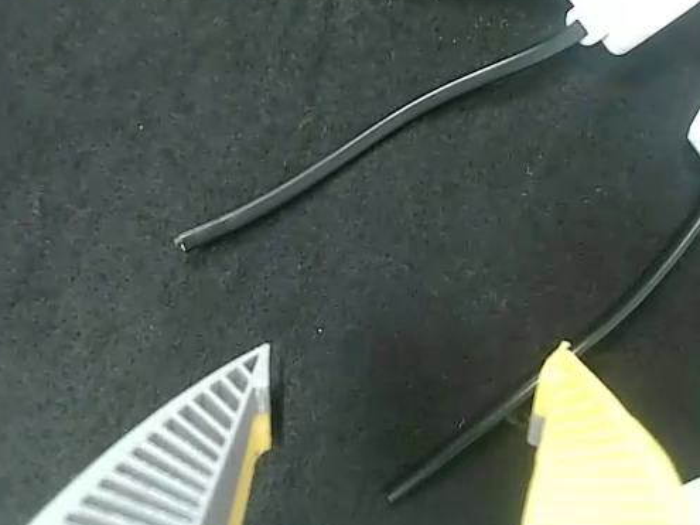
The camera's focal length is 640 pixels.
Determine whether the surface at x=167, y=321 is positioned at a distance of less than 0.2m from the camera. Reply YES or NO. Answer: YES
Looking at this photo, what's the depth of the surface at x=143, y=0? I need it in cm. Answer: about 17.5cm
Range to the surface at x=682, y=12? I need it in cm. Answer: about 18.4cm
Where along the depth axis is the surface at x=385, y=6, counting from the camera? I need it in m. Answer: about 0.185m
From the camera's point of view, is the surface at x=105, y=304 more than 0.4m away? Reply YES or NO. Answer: NO
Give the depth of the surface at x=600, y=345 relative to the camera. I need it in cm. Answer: about 18.7cm
